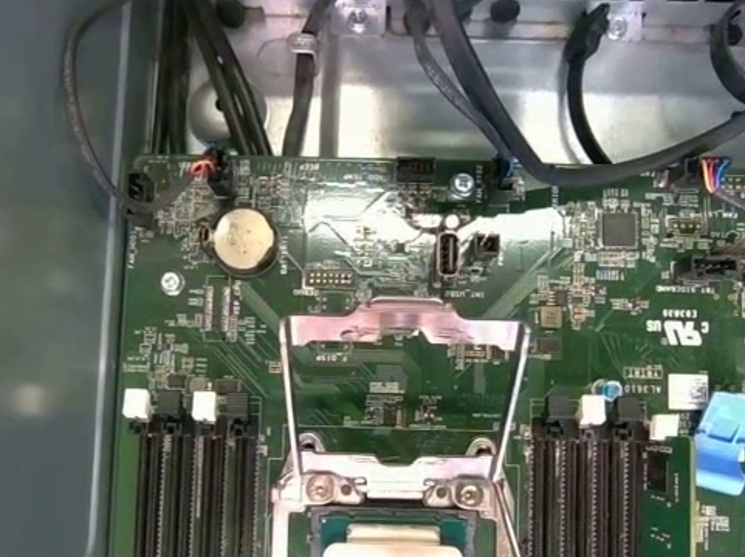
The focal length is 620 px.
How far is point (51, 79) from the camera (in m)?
0.16
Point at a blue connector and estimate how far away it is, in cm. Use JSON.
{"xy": [727, 427], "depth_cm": 19.1}
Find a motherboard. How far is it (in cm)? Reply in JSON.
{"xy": [383, 355], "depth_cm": 19.9}
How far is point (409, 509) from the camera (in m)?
0.19
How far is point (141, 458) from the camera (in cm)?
19.1
